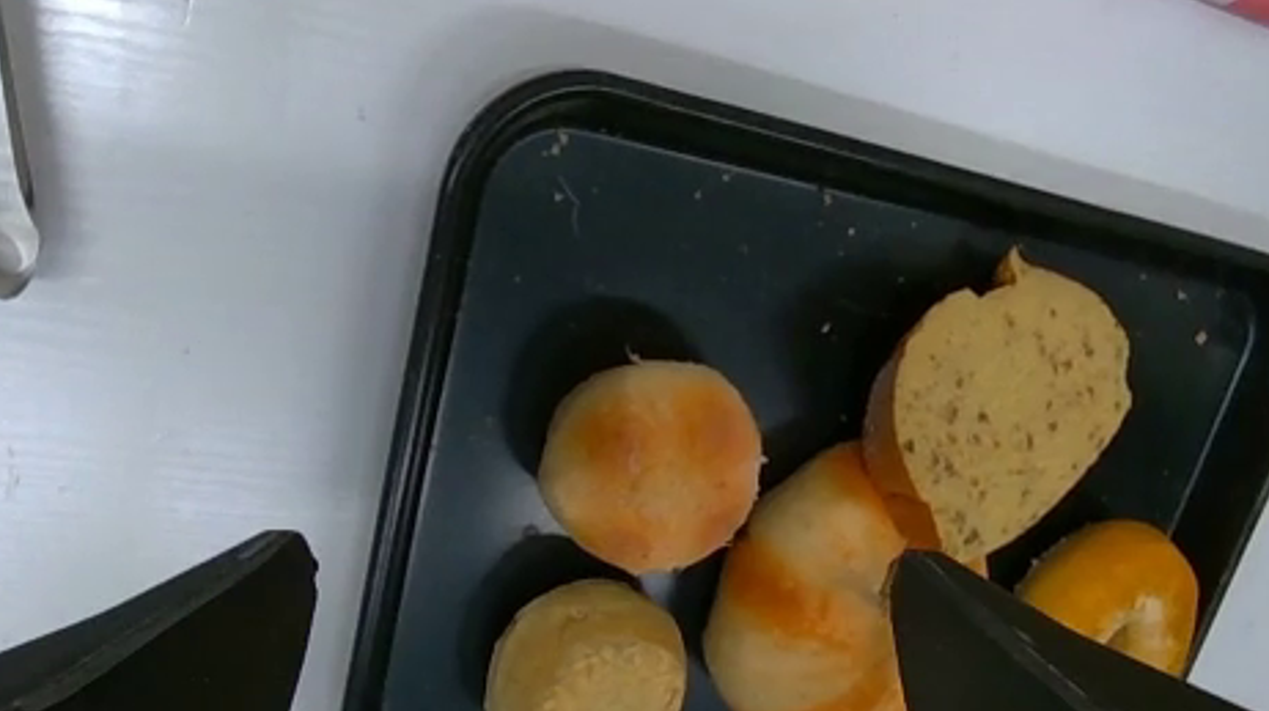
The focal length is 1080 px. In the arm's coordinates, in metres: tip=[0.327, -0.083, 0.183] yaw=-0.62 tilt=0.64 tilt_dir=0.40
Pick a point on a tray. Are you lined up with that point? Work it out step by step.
Tray: at (476, 322)
Spot straight below the gripper: (407, 314)
Offset right in the image ~ 0.022 m
Offset up in the image ~ -0.008 m
Image right, in the arm's axes = (cos(yaw), sin(yaw)) = (cos(-0.62), sin(-0.62)) = (0.814, -0.581)
Image up, in the arm's axes = (-sin(yaw), cos(yaw)) = (0.581, 0.814)
Move = offset right * image right + offset up * image up = 0.022 * (0.814, -0.581) + (-0.008) * (0.581, 0.814) = (0.013, -0.019) m
New position = tip + move = (0.327, -0.083) + (0.013, -0.019) = (0.340, -0.102) m
Length of the move = sqrt(0.013**2 + (-0.019)**2) = 0.023 m
Lined up (within 0.02 m)? 0.023 >= 0.02, so no
